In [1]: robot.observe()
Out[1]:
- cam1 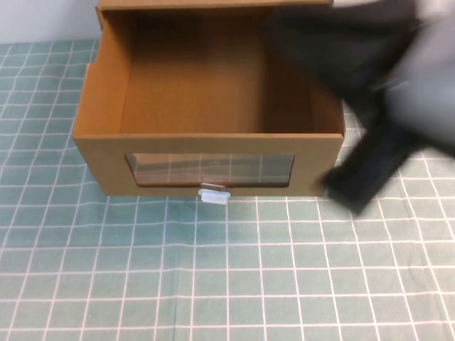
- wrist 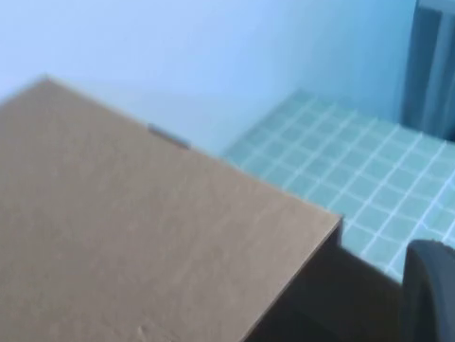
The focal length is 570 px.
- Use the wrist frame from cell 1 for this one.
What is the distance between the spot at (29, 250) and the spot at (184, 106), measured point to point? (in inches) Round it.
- 15 in
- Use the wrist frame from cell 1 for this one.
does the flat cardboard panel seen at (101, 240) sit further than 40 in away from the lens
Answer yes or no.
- No
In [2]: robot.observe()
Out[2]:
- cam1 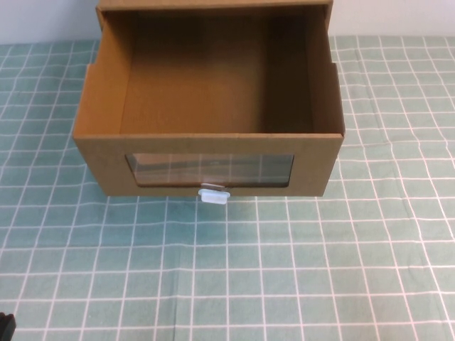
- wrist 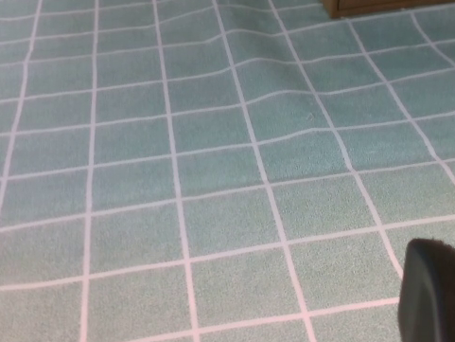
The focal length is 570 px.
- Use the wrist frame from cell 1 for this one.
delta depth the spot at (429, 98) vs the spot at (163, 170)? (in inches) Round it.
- 39 in
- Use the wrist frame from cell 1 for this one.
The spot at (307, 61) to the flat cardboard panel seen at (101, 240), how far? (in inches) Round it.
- 26 in
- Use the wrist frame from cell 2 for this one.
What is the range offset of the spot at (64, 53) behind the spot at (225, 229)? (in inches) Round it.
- 5 in
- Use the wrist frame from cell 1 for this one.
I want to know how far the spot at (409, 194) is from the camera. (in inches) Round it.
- 33 in
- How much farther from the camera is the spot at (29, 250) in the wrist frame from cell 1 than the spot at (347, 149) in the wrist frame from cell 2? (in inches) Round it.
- 5 in
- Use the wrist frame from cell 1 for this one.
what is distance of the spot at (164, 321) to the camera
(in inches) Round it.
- 16 in
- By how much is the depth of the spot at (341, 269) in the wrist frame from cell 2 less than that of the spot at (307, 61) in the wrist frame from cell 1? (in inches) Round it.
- 30 in
